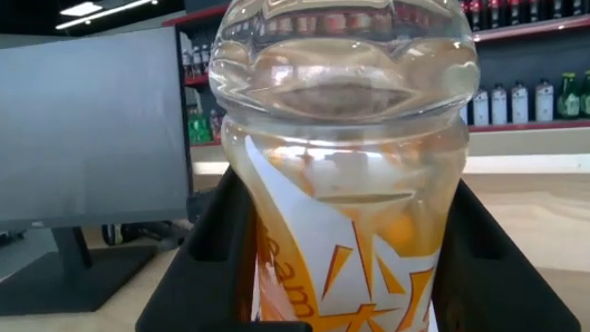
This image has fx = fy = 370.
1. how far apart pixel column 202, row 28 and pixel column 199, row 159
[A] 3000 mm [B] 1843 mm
B
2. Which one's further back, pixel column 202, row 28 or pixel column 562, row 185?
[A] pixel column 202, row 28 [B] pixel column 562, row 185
A
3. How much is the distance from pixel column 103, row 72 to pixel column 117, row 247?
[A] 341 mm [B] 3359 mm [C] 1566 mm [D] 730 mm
A
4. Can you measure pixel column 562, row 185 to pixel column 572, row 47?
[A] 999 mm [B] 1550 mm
B
